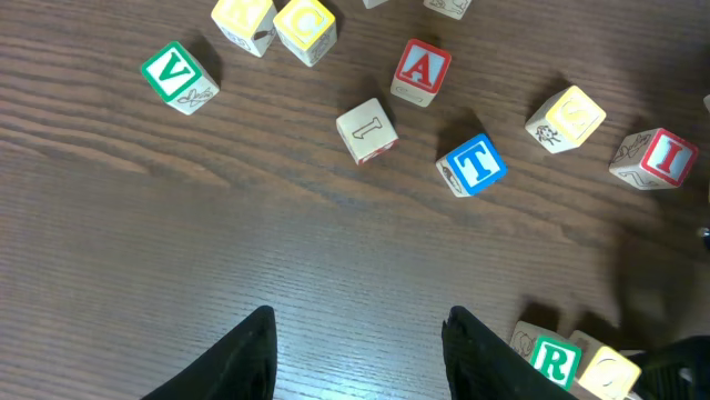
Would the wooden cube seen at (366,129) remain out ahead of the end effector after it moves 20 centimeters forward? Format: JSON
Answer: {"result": false}
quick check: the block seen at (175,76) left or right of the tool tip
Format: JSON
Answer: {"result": "left"}
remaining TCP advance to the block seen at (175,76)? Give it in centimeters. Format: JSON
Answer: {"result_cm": 16.6}
